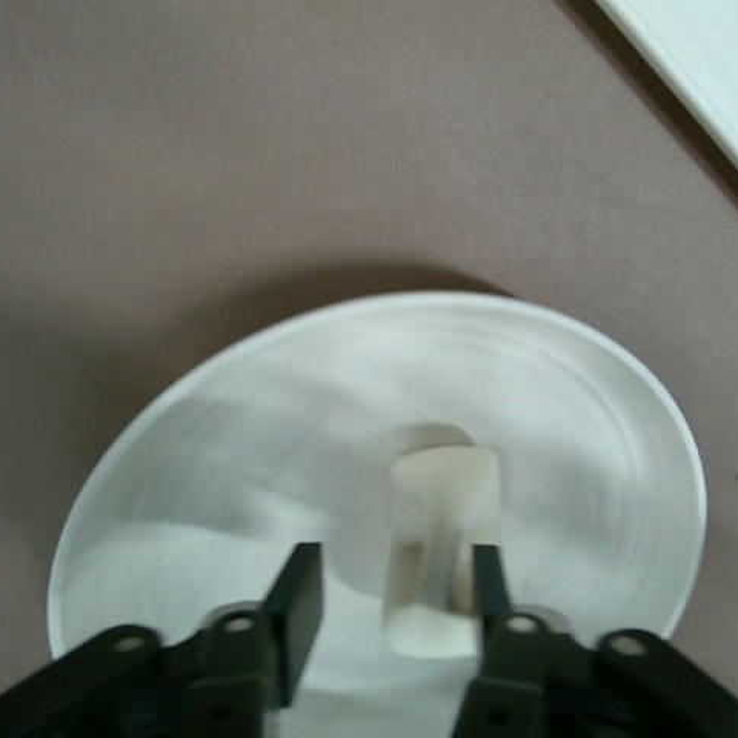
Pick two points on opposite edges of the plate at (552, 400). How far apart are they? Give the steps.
Actual size ≈ 16.8 cm
Opposite edges: (69, 515), (706, 515)
Size in pixels = 706 - 69 = 637 px
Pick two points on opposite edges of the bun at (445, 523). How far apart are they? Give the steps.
Actual size ≈ 5.5 cm
Opposite edges: (437, 659), (450, 445)
Size in pixels = sqrt((450 - 437)^2 + (659 - 445)^2) = 214 px
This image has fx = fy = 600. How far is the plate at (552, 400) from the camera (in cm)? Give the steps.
Depth = focal length * actual size / size in pixels = 600 * 16.8 / 637 = 15.8 cm
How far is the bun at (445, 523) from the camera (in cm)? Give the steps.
Depth = focal length * actual size / size in pixels = 600 * 5.5 / 214 = 15.4 cm
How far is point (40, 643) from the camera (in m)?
0.176
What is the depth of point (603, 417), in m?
0.168
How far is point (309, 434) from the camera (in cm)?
16.3
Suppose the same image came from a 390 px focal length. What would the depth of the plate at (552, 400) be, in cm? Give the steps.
Depth = focal length * actual size / size in pixels = 390 * 16.8 / 637 = 10.3 cm
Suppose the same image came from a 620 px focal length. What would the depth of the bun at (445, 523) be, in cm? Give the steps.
Depth = focal length * actual size / size in pixels = 620 * 5.5 / 214 = 15.9 cm
